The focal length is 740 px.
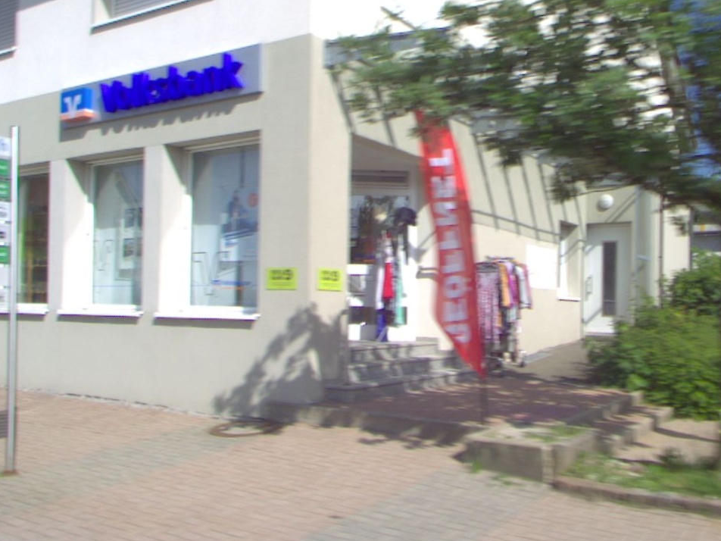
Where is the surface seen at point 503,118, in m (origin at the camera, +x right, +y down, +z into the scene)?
(1.02, -1.04, 5.27)

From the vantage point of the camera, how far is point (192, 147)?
363 inches

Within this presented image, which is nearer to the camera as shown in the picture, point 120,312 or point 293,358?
point 293,358

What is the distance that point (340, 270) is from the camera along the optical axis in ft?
26.6

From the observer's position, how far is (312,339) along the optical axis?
7722mm

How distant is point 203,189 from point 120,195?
1637 millimetres

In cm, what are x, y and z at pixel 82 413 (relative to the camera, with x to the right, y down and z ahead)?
(-318, 157, 876)

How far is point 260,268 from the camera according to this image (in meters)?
8.20

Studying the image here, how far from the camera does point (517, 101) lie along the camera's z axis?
4607 mm

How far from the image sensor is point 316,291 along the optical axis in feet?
25.5

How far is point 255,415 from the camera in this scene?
26.4 feet

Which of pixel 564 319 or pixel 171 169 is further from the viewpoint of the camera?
pixel 564 319

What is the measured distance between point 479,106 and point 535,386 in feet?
17.4

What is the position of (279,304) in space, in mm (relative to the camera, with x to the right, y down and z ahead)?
(-845, 346, 7932)

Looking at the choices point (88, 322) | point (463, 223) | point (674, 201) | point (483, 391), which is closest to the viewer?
point (674, 201)

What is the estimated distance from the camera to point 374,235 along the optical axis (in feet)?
39.9

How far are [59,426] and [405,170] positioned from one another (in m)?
5.54

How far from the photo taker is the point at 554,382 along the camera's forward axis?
9881 mm

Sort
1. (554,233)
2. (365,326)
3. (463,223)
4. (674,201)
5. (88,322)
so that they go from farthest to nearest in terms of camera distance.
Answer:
1. (554,233)
2. (365,326)
3. (88,322)
4. (463,223)
5. (674,201)

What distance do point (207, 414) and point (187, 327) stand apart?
1004 millimetres

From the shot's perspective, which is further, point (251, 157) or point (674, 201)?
point (251, 157)

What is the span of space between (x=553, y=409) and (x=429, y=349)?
117 inches

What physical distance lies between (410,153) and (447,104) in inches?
173
